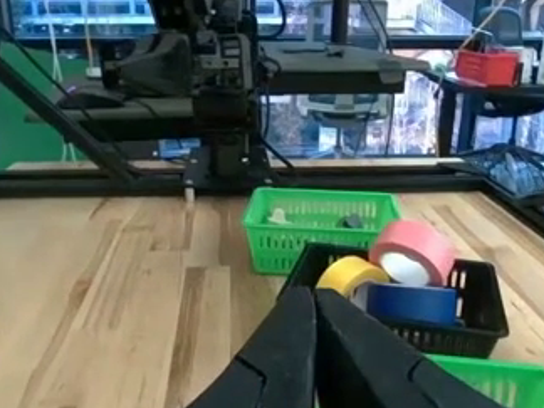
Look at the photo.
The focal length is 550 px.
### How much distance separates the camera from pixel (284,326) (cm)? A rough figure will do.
About 9 centimetres.

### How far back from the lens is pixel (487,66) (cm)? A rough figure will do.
The camera is 219 centimetres from pixel (487,66).

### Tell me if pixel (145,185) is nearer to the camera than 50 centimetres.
No

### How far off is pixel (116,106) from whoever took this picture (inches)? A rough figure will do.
Approximately 40 inches.

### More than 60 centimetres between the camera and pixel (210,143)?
Yes

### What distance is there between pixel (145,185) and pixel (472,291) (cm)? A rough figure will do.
48 centimetres

